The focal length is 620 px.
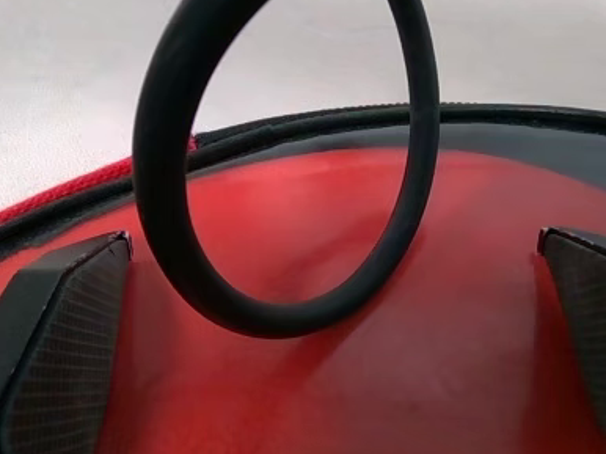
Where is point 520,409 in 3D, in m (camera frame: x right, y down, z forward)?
(0.032, 0.026, 0.093)

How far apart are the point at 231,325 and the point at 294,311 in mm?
11

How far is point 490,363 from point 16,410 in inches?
2.67

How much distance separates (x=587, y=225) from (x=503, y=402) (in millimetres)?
40

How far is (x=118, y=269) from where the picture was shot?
0.309ft

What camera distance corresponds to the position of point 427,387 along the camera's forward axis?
94mm

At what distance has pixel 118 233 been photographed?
0.097 m

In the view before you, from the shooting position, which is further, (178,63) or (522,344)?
(522,344)

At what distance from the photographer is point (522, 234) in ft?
0.362

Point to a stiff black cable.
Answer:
(153, 137)

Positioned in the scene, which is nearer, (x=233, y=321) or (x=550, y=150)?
(x=233, y=321)

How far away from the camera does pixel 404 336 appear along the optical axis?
98 mm

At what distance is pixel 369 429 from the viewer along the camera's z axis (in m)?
0.089

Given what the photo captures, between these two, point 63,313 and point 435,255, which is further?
point 435,255

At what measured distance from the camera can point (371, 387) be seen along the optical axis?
9.3 centimetres

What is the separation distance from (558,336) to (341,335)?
0.035 metres

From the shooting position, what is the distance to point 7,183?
135mm

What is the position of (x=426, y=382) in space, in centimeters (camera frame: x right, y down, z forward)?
(1.8, 2.3, 9.4)
